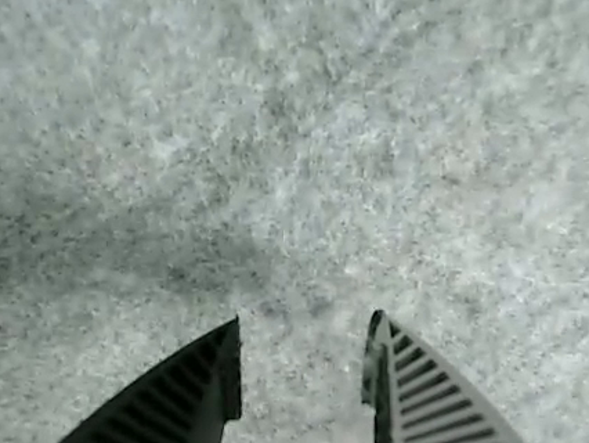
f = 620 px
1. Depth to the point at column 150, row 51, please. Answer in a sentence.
From the viewpoint of this photo, the point at column 150, row 51 is 119 mm away.
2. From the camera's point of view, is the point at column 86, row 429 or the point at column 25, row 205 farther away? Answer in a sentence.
Between the point at column 25, row 205 and the point at column 86, row 429, the object deeper in the scene is the point at column 25, row 205.
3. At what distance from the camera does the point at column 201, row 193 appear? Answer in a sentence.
The point at column 201, row 193 is at a depth of 132 mm.
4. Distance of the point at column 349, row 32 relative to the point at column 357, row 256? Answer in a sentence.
The point at column 349, row 32 lies at a distance from the point at column 357, row 256 of about 48 mm.
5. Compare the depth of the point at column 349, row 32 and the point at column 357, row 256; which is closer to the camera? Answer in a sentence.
Of the two, the point at column 349, row 32 and the point at column 357, row 256, the one nearest the camera is the point at column 349, row 32.
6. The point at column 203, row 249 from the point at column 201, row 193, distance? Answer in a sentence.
The real-world distance between the point at column 203, row 249 and the point at column 201, row 193 is approximately 14 mm.
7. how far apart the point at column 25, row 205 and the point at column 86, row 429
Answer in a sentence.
The 3D distance between the point at column 25, row 205 and the point at column 86, row 429 comes to 56 mm.
